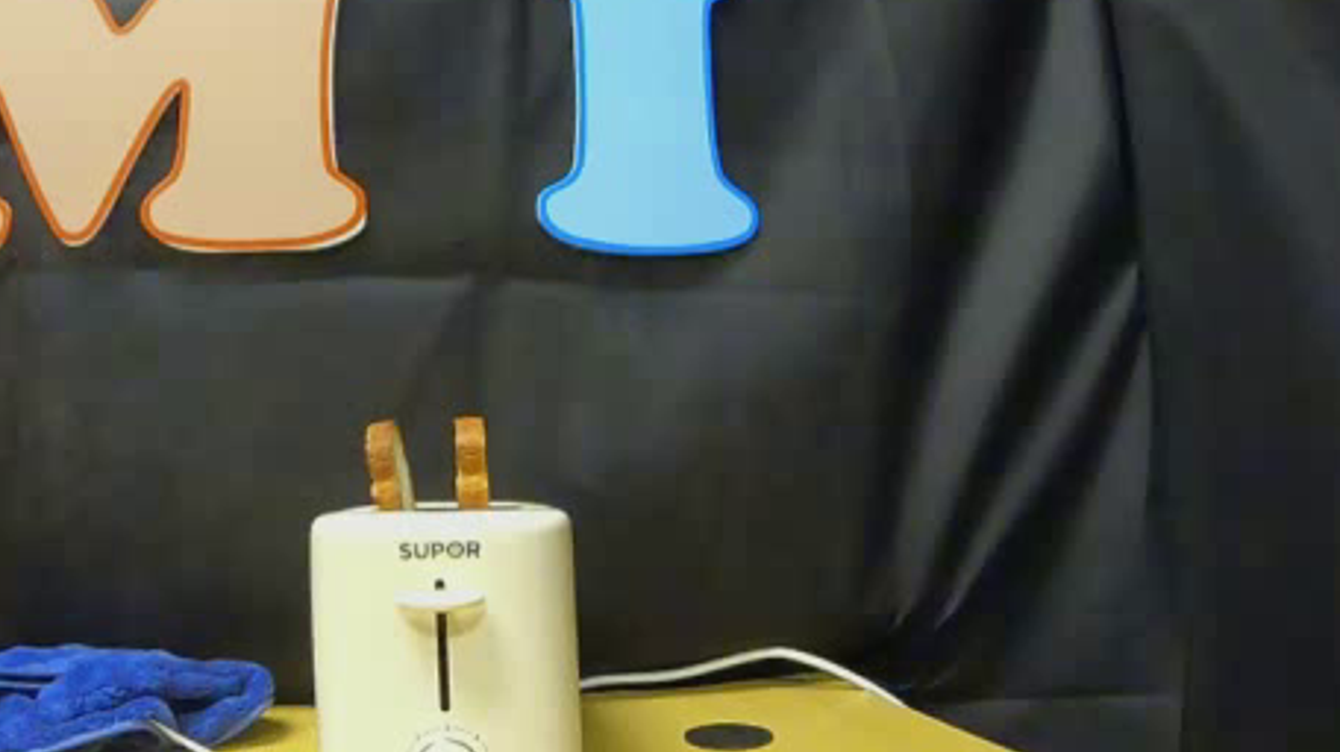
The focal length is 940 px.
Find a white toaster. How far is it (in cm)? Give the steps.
Position in the image: (445, 621)
Endpoints: (315, 670), (573, 659)
Size in pixels = sqrt((573 - 315)^2 + (670 - 659)^2) = 258 px
True size ≈ 12.7 cm
Distance from the camera = focal length * true size / size in pixels = 940 * 12.7 / 258 = 46.3 cm
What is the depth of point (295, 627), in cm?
66.2
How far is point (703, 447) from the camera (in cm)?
68.9
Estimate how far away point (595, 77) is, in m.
0.666
